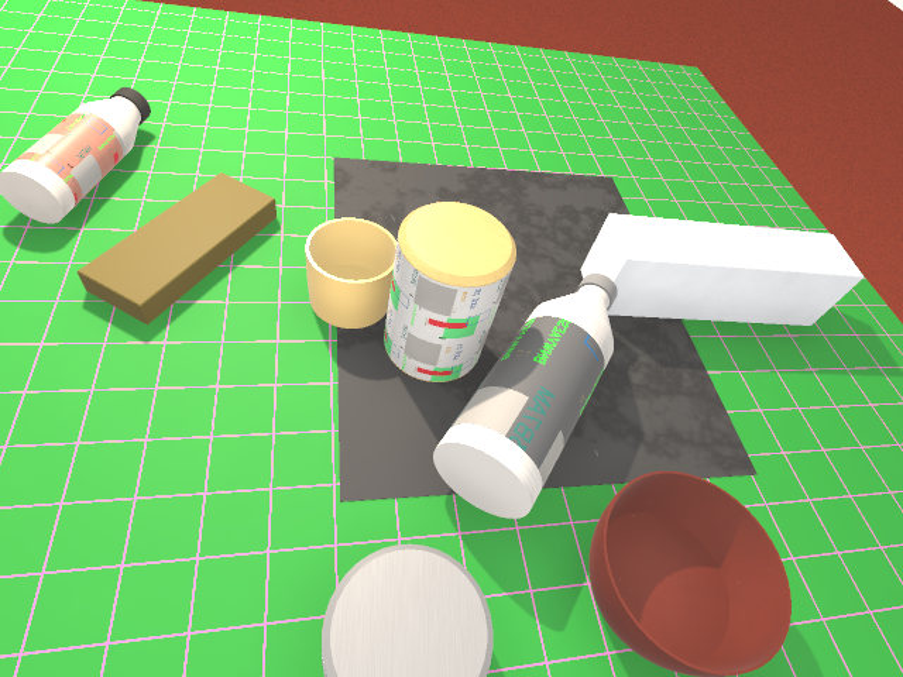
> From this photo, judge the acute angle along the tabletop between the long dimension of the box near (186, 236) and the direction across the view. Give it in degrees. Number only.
64
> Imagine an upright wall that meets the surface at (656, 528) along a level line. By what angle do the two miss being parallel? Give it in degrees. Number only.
90
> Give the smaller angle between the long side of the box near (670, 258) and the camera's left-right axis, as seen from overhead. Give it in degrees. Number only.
5
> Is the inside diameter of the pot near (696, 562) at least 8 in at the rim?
no
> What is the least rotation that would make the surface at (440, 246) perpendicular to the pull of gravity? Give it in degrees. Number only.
0
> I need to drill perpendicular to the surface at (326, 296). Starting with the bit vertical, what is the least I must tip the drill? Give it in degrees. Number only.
88
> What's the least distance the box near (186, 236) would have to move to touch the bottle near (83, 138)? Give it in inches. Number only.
2
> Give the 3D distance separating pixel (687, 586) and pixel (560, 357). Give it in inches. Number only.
6
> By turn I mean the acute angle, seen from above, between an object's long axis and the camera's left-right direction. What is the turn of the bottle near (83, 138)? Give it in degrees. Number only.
80
